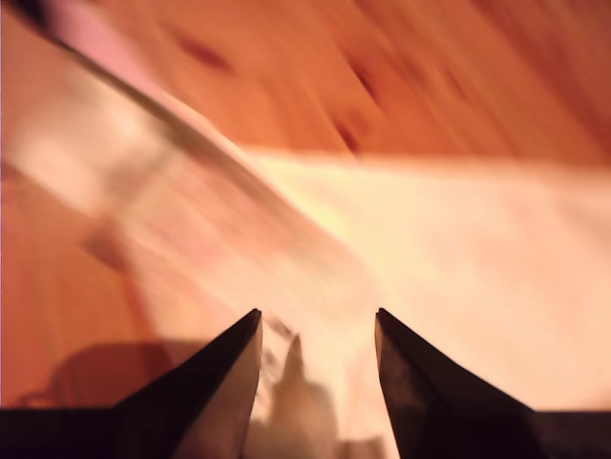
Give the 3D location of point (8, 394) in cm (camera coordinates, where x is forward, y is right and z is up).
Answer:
(22.1, -15.4, -8.4)

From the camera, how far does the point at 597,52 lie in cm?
47.5

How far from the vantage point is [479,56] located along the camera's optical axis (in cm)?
43.2

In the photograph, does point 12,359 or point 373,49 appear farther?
point 373,49

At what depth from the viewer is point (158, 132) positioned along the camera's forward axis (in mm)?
316

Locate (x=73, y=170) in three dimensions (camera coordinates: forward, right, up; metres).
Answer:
(0.288, -0.157, 0.039)

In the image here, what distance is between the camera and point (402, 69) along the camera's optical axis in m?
0.401

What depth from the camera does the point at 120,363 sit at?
0.781 ft

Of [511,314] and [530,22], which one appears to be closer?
[511,314]

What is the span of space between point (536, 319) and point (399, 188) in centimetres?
13.2

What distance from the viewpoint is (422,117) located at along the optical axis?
37.7 centimetres

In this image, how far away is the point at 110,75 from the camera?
333 millimetres

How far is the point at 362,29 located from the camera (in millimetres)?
418

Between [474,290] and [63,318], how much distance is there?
0.260 metres

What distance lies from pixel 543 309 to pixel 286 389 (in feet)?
0.622

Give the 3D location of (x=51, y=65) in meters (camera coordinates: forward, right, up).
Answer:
(0.327, -0.195, 0.123)

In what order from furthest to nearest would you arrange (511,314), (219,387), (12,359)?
(511,314) > (12,359) > (219,387)

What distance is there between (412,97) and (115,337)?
0.993 feet

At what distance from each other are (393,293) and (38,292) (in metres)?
0.214

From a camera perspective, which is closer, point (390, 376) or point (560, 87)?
point (390, 376)

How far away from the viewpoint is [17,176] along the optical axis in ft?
0.916

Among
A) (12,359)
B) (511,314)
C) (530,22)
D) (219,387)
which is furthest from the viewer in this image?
(530,22)

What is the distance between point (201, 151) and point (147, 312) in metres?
0.123
